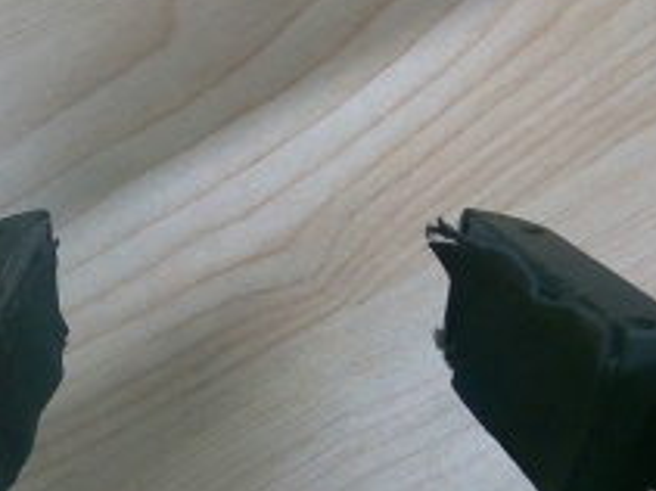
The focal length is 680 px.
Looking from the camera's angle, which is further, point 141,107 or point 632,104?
point 632,104

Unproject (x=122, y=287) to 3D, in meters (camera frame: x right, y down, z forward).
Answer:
(-0.043, 0.009, 0.137)

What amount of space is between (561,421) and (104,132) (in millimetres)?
107

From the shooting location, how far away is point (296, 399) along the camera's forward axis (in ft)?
0.466

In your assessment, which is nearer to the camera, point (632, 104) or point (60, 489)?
point (60, 489)

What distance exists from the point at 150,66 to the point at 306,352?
7.3cm

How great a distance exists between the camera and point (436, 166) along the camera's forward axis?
162mm

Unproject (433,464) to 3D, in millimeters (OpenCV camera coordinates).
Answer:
(22, 47, 147)

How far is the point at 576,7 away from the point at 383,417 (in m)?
0.113

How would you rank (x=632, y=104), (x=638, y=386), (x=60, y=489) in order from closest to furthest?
(x=638, y=386), (x=60, y=489), (x=632, y=104)

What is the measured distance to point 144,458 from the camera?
0.131m

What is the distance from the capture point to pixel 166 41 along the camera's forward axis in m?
0.153

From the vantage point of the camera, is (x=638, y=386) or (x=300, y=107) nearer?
(x=638, y=386)

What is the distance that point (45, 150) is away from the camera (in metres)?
0.140

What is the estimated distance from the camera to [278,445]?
139 millimetres

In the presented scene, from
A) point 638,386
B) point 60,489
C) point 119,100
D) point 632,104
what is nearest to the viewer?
point 638,386

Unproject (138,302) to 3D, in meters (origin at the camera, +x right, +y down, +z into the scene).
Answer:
(-0.040, 0.012, 0.138)

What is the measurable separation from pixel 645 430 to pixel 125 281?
0.097 meters

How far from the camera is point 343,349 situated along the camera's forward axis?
14.7 cm

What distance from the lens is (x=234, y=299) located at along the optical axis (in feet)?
0.470

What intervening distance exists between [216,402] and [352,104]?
0.075 meters

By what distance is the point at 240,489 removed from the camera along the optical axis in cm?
13.5

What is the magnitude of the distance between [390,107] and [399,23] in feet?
0.072
